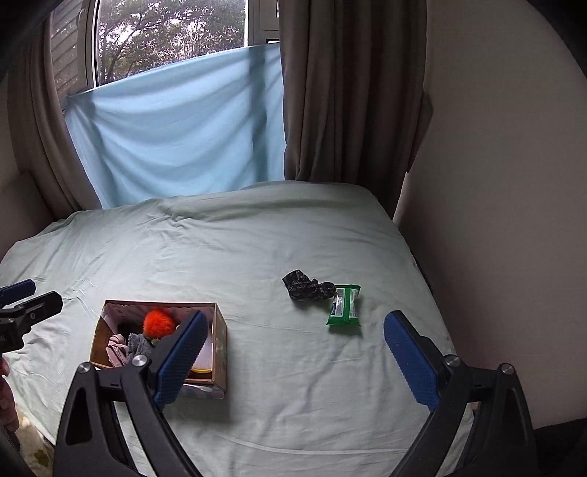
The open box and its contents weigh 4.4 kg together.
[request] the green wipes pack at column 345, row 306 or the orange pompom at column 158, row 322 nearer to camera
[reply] the orange pompom
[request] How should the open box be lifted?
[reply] Support it from both sides and keep it level so nothing spills out.
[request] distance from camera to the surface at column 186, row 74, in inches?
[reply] 26.0 inches
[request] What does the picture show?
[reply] Robot arms or grippers reach over a pale sheet holding an open box of soft items, a crumpled black item and a green packet, with a curtained window behind.
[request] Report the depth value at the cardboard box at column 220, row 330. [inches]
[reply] 16.4 inches
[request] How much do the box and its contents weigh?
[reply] The box and its contents weigh 4.4 kg together.
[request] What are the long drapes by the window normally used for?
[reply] Blocking light and giving privacy
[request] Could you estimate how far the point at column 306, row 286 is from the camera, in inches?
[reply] 20.0 inches
